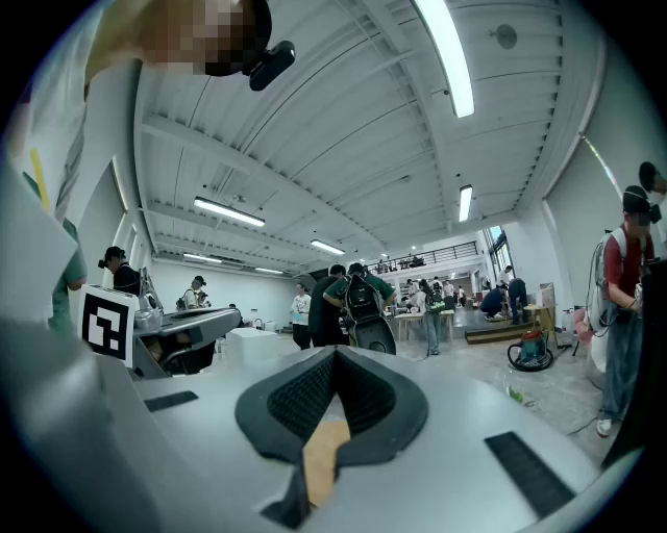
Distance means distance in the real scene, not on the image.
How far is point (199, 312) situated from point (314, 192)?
98.62 inches

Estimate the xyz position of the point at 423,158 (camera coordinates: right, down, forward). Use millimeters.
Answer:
(1159, -1432, 1673)

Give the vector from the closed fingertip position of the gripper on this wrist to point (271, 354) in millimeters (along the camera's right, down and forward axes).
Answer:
(-1300, 1732, 2748)

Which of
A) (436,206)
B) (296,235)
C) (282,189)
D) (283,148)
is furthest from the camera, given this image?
(296,235)

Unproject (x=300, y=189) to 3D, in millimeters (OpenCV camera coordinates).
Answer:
(-521, -1161, 2194)

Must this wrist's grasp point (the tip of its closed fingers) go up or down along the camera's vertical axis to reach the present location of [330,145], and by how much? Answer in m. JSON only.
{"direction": "up", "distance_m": 1.452}

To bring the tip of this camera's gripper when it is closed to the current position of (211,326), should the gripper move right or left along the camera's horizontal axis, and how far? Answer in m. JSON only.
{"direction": "left", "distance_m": 0.133}

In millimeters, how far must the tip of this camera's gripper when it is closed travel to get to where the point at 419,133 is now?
2205

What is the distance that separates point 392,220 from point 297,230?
7.070ft

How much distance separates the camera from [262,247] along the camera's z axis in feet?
14.147

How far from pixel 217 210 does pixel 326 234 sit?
2.446 metres

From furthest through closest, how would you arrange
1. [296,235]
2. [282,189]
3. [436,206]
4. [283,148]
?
1. [296,235]
2. [436,206]
3. [282,189]
4. [283,148]

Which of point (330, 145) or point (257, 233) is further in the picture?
point (257, 233)

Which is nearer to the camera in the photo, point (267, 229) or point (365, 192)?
point (365, 192)

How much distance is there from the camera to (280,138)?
4.566 feet

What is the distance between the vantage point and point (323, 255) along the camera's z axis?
4914 mm

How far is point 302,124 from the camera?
125.6cm

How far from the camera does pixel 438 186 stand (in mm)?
2186

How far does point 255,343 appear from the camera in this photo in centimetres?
271.5

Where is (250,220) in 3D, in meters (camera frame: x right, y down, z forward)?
(-1.406, -0.783, 2.374)

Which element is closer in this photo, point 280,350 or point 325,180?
point 325,180

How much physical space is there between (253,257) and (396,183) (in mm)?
4548

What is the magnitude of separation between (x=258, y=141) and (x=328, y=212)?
1633mm

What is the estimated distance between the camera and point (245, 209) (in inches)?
100.66

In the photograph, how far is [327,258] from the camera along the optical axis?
4981 millimetres

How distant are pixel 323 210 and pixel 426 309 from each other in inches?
108.69

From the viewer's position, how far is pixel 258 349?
2.718m
